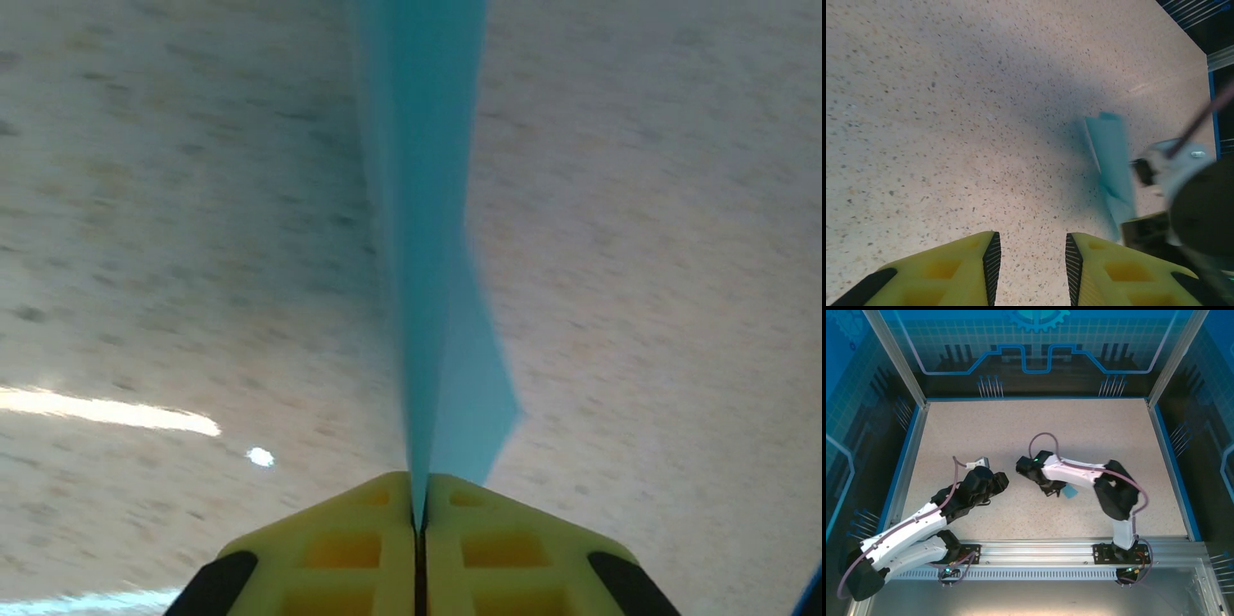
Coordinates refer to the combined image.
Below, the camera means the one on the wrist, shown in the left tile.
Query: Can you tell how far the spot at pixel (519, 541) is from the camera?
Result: About 0.069 m.
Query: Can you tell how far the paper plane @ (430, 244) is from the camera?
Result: About 0.147 m.
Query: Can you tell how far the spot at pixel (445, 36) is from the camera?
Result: About 0.128 m.
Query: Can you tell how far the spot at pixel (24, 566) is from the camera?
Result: About 0.120 m.
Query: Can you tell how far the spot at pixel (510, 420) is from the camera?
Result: About 0.183 m.
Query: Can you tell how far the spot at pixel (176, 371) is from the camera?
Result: About 0.122 m.
